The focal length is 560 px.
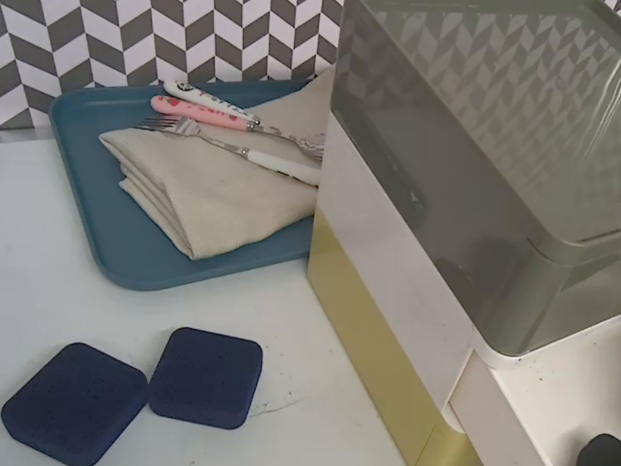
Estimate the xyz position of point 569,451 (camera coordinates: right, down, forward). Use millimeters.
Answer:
(151, 119, 293)

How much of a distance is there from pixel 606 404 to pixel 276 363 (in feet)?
0.748

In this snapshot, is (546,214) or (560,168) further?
(560,168)

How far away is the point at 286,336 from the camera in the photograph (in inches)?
16.75

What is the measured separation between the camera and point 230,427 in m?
0.373

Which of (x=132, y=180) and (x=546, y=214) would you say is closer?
(x=546, y=214)

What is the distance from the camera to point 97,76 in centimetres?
54.8

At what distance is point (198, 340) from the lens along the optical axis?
393 millimetres

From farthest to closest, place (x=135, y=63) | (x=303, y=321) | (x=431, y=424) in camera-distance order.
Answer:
1. (x=135, y=63)
2. (x=303, y=321)
3. (x=431, y=424)

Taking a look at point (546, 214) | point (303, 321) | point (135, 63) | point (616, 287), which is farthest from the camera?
point (135, 63)

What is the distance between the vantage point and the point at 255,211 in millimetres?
476

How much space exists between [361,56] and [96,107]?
0.320 meters

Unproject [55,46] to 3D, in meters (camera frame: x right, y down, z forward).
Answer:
(-0.195, -0.136, 0.523)

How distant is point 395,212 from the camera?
307 mm

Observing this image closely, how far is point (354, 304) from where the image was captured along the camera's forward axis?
38.4 cm

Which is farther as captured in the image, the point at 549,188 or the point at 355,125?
the point at 355,125

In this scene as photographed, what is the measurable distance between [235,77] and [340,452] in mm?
372

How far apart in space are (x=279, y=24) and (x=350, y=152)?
28.2cm

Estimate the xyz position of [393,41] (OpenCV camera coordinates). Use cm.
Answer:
(4.4, -8.6, 28.0)

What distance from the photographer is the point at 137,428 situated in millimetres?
369

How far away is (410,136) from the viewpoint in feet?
0.920

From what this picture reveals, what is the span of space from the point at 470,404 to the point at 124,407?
0.684 feet

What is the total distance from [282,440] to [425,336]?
128mm
